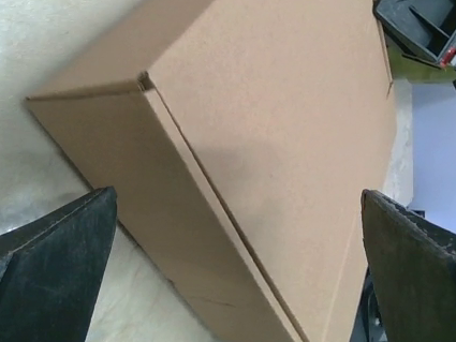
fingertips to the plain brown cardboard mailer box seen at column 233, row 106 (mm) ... 34
